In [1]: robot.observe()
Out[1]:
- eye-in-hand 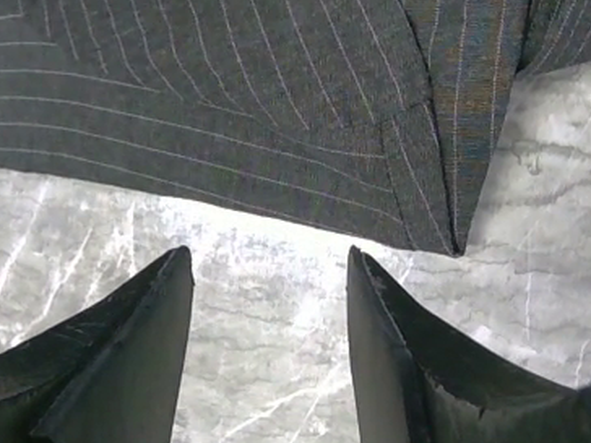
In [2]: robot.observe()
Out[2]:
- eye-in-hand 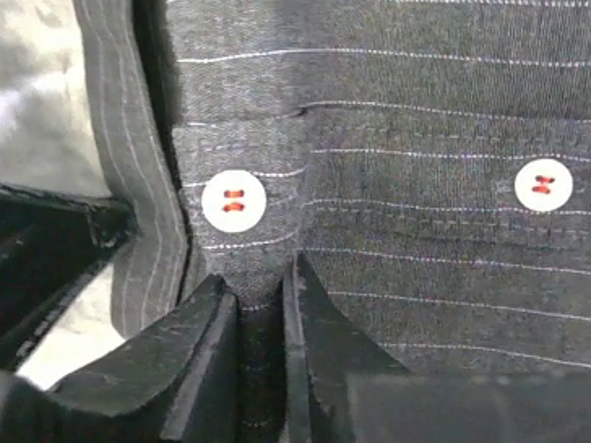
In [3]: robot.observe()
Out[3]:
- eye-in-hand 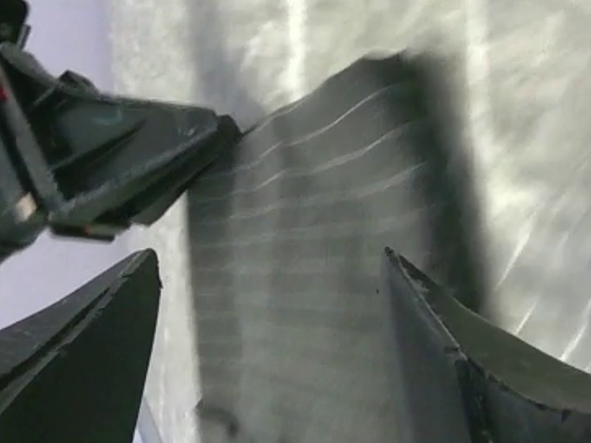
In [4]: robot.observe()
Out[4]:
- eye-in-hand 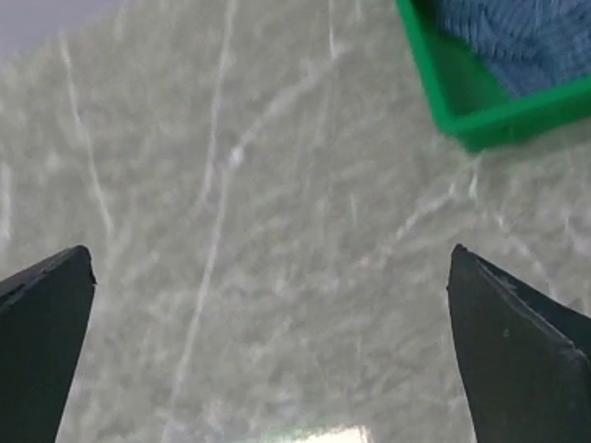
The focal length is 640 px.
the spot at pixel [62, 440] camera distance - 53.1 centimetres
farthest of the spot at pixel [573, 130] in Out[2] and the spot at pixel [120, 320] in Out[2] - The spot at pixel [120, 320] in Out[2]
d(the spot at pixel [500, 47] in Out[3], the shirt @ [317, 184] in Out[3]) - 9.6 centimetres
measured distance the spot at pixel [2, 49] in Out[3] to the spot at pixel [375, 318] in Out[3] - 23.3 centimetres
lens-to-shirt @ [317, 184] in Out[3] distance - 23.4 centimetres
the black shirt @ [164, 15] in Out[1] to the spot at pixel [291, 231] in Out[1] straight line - 9.7 centimetres
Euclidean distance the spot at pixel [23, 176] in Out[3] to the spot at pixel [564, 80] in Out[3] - 24.7 centimetres
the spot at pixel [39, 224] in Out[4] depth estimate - 64.2 centimetres
